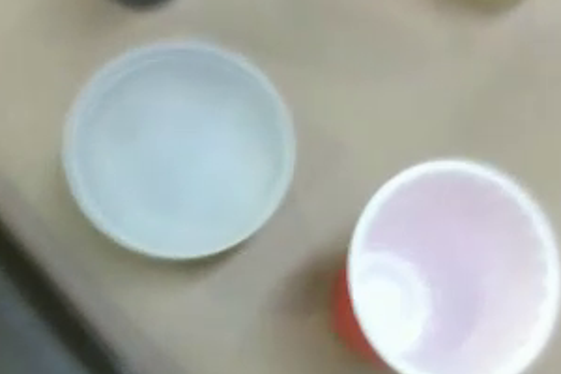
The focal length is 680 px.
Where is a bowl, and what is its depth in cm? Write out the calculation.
Pixel: (178, 146)
Endpoints: (77, 99), (282, 201)
Size in the image = √((282 - 77)² + (201 - 99)²) = 229 px
Actual size ≈ 11.6 cm
Distance from the camera = focal length × actual size / size in the image = 680 × 11.6 / 229 = 34.4 cm
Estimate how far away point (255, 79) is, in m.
0.351
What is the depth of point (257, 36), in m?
0.375
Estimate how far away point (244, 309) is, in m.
0.346
